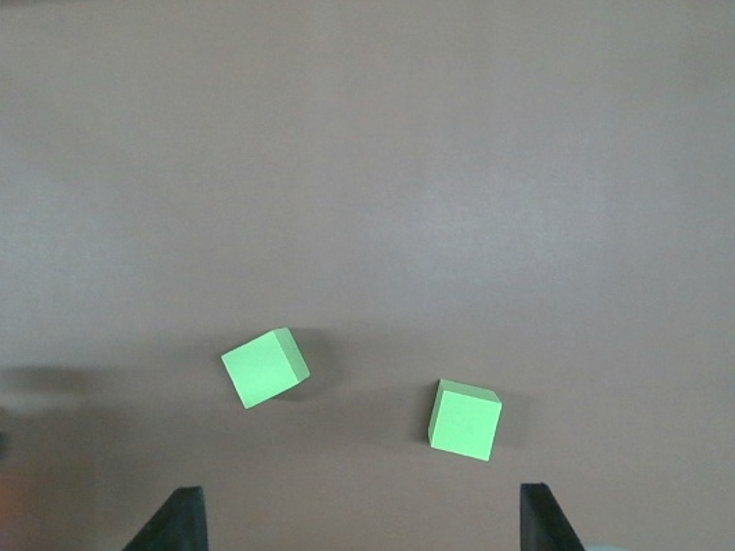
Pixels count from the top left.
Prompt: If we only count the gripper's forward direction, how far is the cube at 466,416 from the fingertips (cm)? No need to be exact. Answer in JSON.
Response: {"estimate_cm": 36}

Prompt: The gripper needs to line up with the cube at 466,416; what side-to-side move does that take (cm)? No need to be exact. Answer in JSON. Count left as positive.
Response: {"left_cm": -8}

